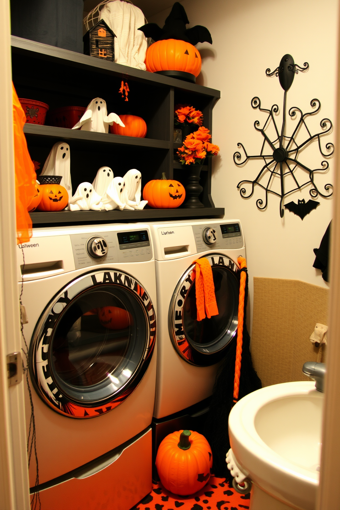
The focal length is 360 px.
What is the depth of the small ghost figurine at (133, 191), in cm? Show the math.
Endpoints: (129, 170), (139, 209)
True size ≈ 20.0 cm
Size in the image = √((139 − 129)² + (209 − 170)²) = 40 px
Depth = focal length × true size ÷ size in the image = 360 × 20.0 ÷ 40 = 180.0 cm
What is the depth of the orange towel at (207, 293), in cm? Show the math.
Endpoints: (204, 257), (207, 317)
True size ≈ 27.9 cm
Size in the image = √((207 − 204)² + (317 − 257)²) = 60 px
Depth = focal length × true size ÷ size in the image = 360 × 27.9 ÷ 60 = 167.4 cm
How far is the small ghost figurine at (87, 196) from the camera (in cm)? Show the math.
Endpoints: (68, 204), (103, 204)
True size ≈ 15.2 cm
Size in the image = 103 − 68 = 35 px
Depth = focal length × true size ÷ size in the image = 360 × 15.2 ÷ 35 = 156.3 cm
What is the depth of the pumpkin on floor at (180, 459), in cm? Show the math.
Endpoints: (184, 430), (184, 495)
True size ≈ 28.4 cm
Size in the image = 495 − 430 = 65 px
Depth = focal length × true size ÷ size in the image = 360 × 28.4 ÷ 65 = 157.3 cm
